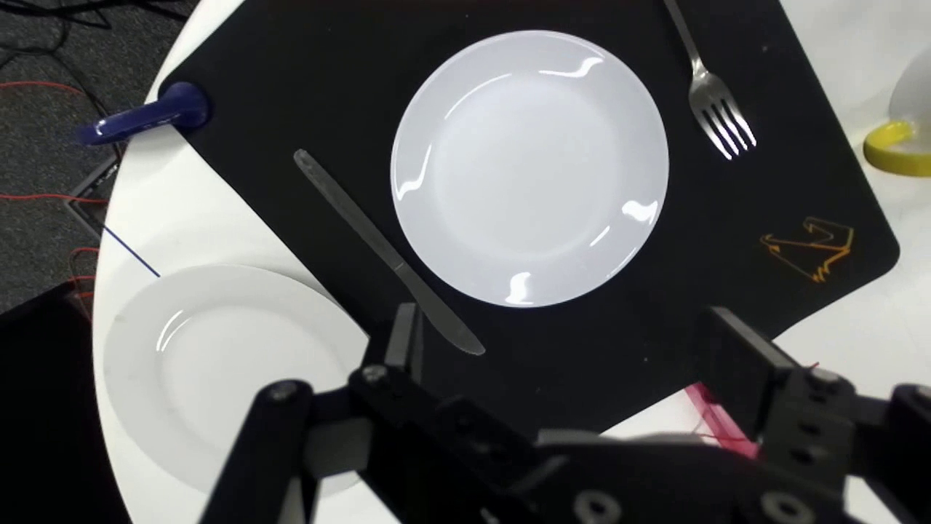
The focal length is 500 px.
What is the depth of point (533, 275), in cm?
38.0
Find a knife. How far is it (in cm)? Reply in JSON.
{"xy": [397, 262], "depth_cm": 39.3}
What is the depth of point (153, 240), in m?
0.399
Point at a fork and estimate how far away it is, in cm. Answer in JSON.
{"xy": [700, 76], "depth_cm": 33.2}
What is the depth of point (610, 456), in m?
0.085
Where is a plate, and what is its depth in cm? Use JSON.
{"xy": [531, 175], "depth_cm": 36.1}
